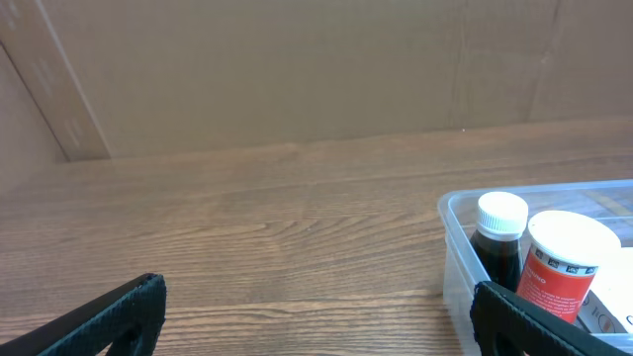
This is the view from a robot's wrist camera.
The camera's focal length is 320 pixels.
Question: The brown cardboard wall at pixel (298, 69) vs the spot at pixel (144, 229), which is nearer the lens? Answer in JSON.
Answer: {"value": "spot at pixel (144, 229)"}

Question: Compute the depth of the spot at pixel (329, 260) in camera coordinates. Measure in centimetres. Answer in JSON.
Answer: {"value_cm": 34.0}

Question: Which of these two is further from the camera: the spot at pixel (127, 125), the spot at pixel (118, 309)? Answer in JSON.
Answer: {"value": "spot at pixel (127, 125)"}

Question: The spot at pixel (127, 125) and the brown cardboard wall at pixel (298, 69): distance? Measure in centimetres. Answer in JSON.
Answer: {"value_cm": 34.3}

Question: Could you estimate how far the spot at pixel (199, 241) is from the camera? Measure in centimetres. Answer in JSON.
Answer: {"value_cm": 38.7}

